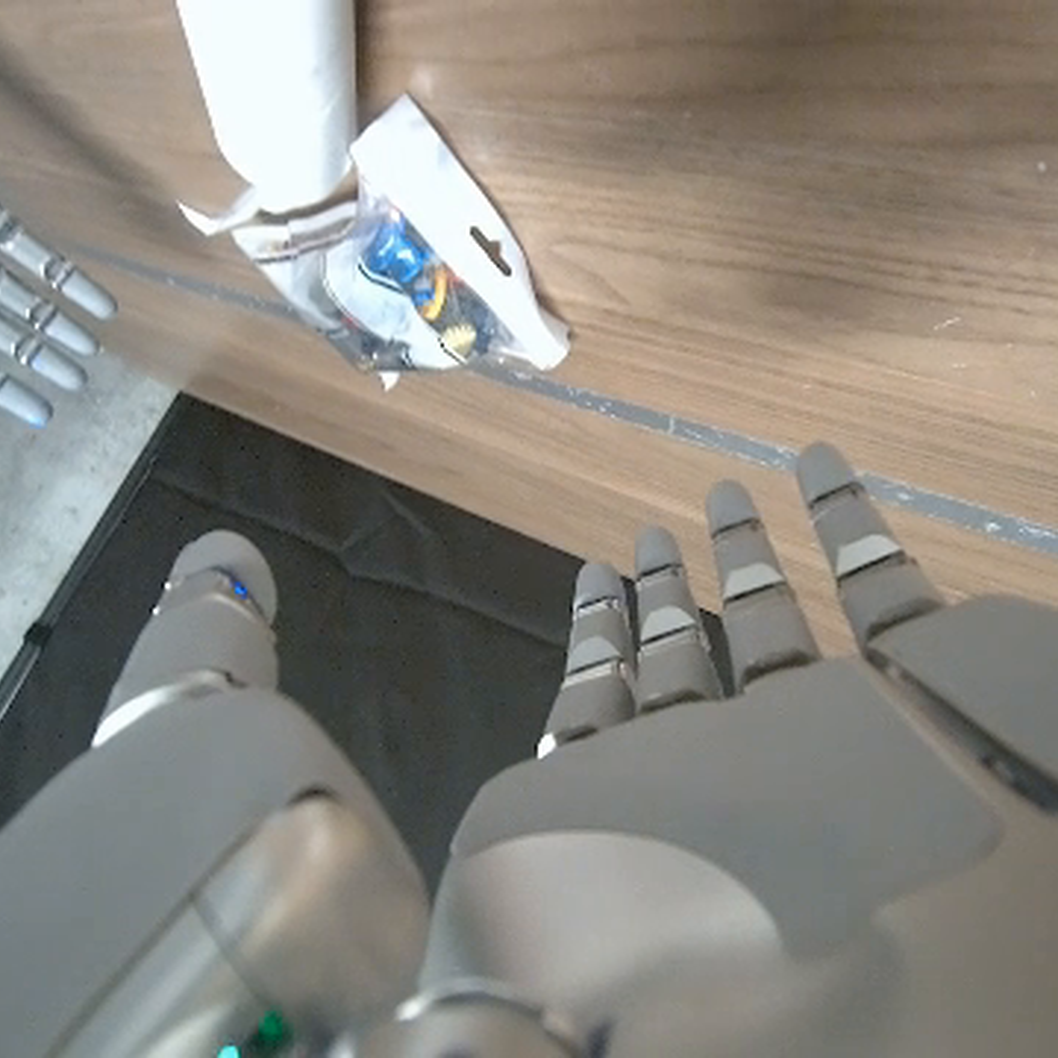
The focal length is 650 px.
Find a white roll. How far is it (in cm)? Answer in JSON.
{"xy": [271, 45], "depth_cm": 18.4}
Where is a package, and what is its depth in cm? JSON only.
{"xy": [395, 268], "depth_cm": 26.7}
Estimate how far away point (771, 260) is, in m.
0.223
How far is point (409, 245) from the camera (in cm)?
26.1
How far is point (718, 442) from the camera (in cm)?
33.3
